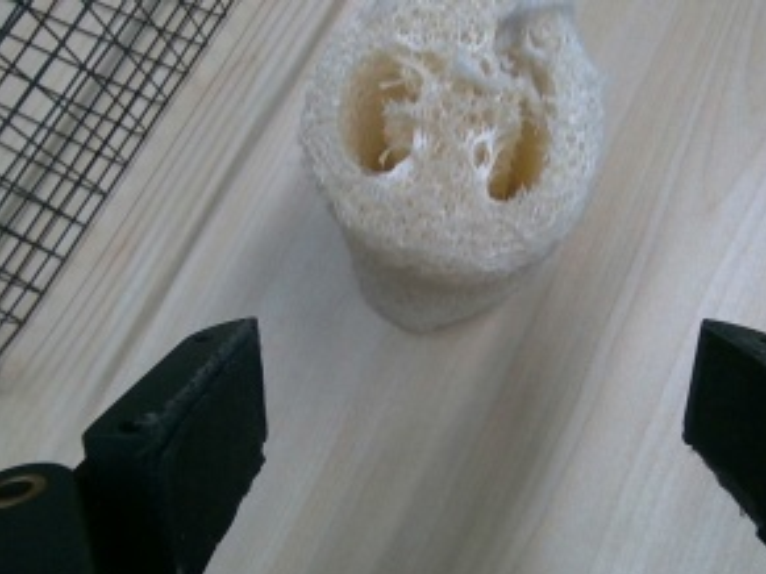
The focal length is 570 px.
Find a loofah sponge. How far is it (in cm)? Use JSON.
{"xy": [456, 114], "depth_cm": 11.3}
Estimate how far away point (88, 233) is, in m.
0.20
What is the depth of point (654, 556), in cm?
16.6
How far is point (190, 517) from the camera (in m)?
0.07
